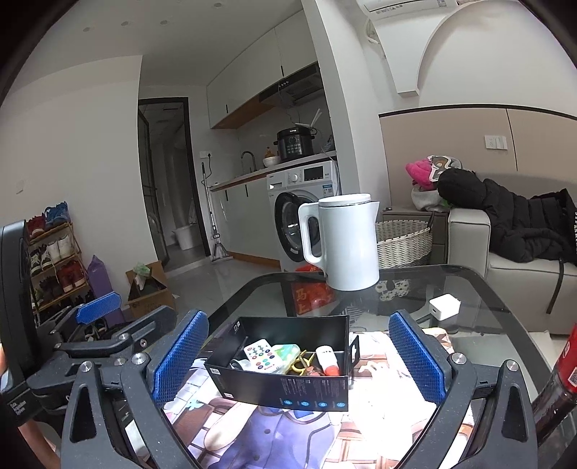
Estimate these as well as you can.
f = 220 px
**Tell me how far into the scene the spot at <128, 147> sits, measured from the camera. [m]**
It's about 1.24 m away.

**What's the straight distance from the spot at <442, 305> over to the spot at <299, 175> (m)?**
The distance is about 1.23 m.

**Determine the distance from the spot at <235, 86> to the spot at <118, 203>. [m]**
1.66 m or so.

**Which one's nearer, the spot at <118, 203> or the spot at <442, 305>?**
Looks like the spot at <442, 305>.

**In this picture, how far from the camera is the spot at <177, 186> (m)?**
The spot at <177, 186> sits about 3.31 m away.

